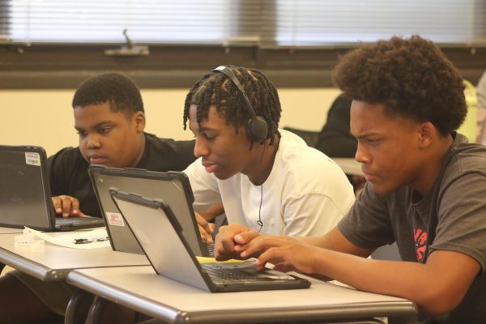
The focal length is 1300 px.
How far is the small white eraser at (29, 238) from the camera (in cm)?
333.9
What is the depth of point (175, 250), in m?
2.559
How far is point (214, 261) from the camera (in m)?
2.915
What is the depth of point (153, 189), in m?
3.014
